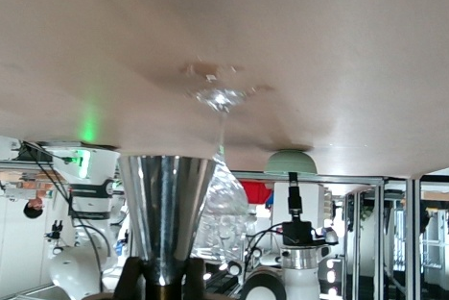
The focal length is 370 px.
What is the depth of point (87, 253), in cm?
101.9
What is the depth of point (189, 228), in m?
0.139
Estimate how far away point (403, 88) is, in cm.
39.4
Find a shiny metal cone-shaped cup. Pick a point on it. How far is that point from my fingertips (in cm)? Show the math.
Where the fingertips would meet: pixel (163, 293), depth ≈ 16.4 cm
Shiny metal cone-shaped cup: pixel (166, 187), depth ≈ 13.5 cm
Ahead = object depth − fingertip depth = 13.5 − 16.4 = -2.9 cm
Right of the fingertips ≈ 0.3 cm
Down from the fingertips ≈ -5.0 cm
Straight-line distance = √(ahead² + right² + down²) = √((-2.9)² + 0.3² + (-5.0)²) = 5.8 cm
